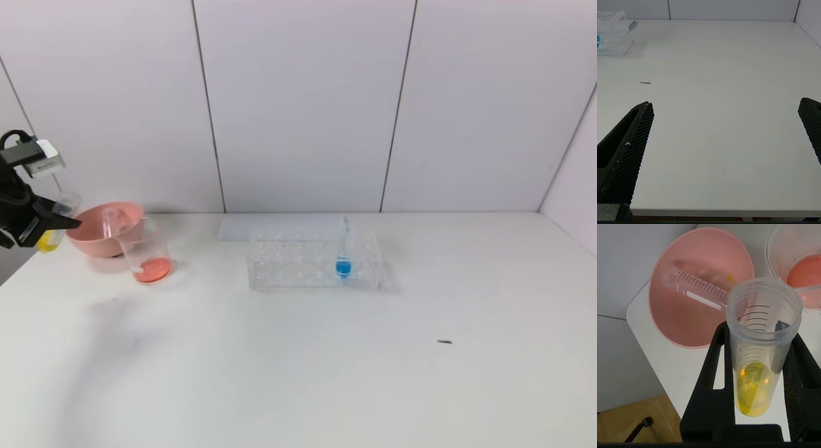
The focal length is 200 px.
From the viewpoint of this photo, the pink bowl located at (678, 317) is 30 cm away.
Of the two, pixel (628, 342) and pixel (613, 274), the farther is pixel (628, 342).
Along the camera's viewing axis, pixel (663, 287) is 30 cm out.
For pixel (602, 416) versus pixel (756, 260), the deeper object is pixel (602, 416).
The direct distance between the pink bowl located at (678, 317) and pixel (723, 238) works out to 13 cm.
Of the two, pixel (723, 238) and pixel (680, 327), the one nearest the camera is pixel (723, 238).
